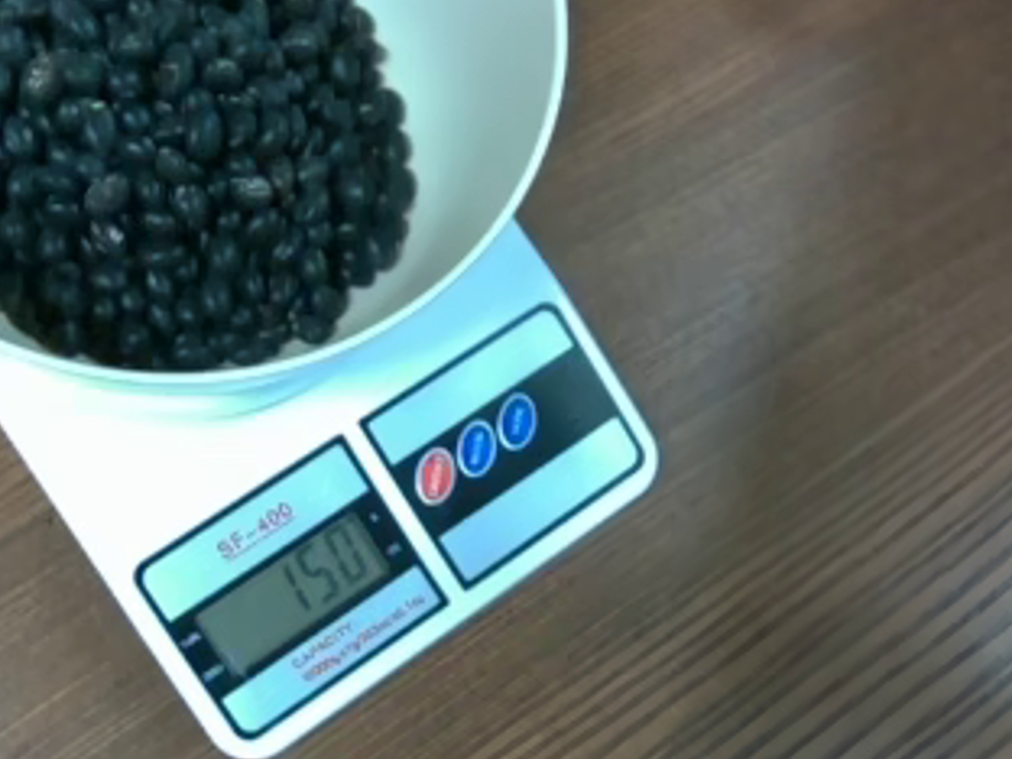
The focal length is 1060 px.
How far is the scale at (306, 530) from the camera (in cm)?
29.5
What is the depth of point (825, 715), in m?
0.322
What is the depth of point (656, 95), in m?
0.341
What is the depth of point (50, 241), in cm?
24.6
